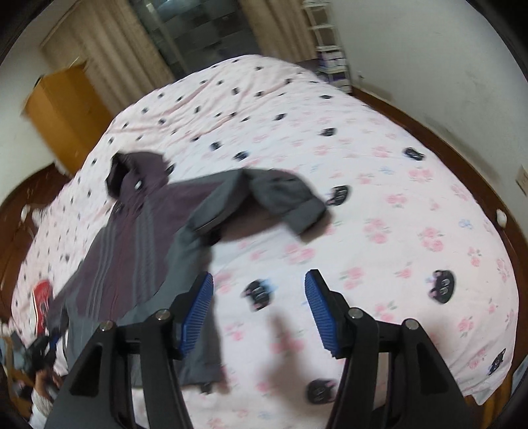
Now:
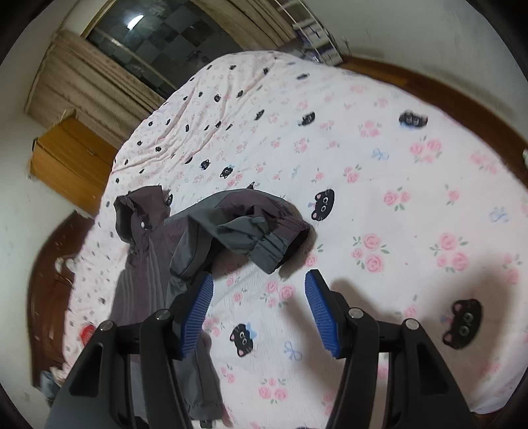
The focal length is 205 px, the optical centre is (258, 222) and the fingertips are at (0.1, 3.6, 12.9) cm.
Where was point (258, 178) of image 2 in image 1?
[277, 166]
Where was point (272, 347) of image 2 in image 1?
[290, 300]
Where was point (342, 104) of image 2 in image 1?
[360, 129]
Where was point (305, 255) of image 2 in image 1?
[325, 227]
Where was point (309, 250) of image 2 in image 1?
[328, 224]
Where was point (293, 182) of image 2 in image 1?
[312, 175]
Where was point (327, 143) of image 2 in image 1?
[345, 153]
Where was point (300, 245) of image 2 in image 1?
[320, 220]
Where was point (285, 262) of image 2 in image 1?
[306, 230]
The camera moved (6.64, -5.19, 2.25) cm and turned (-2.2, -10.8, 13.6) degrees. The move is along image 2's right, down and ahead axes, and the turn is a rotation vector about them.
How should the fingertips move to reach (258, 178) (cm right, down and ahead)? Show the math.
Match in image 1: (277, 166)
Lens distortion: small
Corrected for the turn = (277, 166) rotated by (2.2, 10.8, -13.6) degrees = (302, 148)
Parallax in x = 302 - 258 = 44 px
Pixels from centre = 302 - 258 = 44 px
Depth = (focal length × move right - pixels from centre × move ahead) / parallax = (205 × 6.64 - 44 × 2.25) / 44 = (1361.2 - 99) / 44 = 1262.2 / 44 = 28.7 cm
Right of the camera = (x - centre x) × depth / focal length = (258 - 258) × 28.7 / 205 = 0.0 cm
Down from the camera = (y - centre y) × depth / focal length = (178 - 222) × 28.7 / 205 = -6.2 cm
From the fingertips = (right, down, depth) - fingertips = (0.0, -6.2, 28.7) - (0.1, 3.6, 12.9) = (-0.1, -9.8, 15.8) cm
If I closed now, would that point be between the fingertips? no
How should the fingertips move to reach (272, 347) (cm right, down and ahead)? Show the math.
Match in image 1: (290, 300)
Lens distortion: noticeable, but triangulation still works here
Corrected for the turn = (290, 300) rotated by (2.2, 10.8, -13.6) degrees = (348, 281)
Parallax in x = 348 - 272 = 76 px
Pixels from centre = 348 - 258 = 90 px
Depth = (focal length × move right - pixels from centre × move ahead) / parallax = (205 × 6.64 - 90 × 2.25) / 76 = (1361.2 - 202.5) / 76 = 1158.7 / 76 = 15.2 cm
Right of the camera ≈ 1.2 cm
Down from the camera ≈ 10.8 cm
From the fingertips = (right, down, depth) - fingertips = (1.2, 10.8, 15.2) - (0.1, 3.6, 12.9) = (1.1, 7.2, 2.3) cm
If I closed now, would that point be between the fingertips? no
